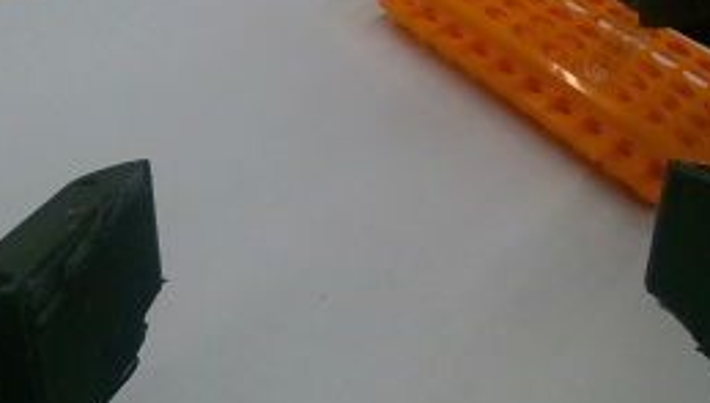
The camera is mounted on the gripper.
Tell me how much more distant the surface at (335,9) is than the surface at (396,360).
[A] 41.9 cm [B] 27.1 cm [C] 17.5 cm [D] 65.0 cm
[C] 17.5 cm
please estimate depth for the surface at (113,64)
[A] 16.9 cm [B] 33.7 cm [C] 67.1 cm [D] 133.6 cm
[B] 33.7 cm
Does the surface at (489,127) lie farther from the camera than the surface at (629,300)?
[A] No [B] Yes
[B] Yes
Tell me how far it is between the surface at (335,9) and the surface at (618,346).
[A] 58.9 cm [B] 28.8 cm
[B] 28.8 cm
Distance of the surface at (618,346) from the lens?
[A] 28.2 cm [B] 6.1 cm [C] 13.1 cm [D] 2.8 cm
[A] 28.2 cm
